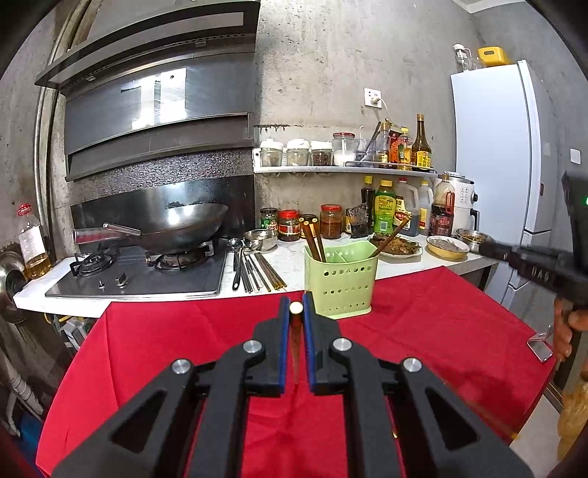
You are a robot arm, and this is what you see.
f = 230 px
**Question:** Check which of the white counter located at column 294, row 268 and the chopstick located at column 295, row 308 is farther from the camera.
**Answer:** the white counter

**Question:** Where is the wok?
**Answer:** The wok is on the stove.

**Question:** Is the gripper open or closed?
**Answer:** The gripper is nearly closed, with its jaws around something thin.

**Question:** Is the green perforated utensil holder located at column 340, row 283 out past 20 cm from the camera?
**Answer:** yes

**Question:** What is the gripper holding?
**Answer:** a thin wooden stick

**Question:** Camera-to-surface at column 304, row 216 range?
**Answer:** ~90.5 cm

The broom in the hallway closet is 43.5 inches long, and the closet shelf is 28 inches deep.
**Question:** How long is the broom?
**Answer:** 43.5 inches

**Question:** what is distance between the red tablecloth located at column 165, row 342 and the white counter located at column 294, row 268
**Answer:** ~41.3 cm

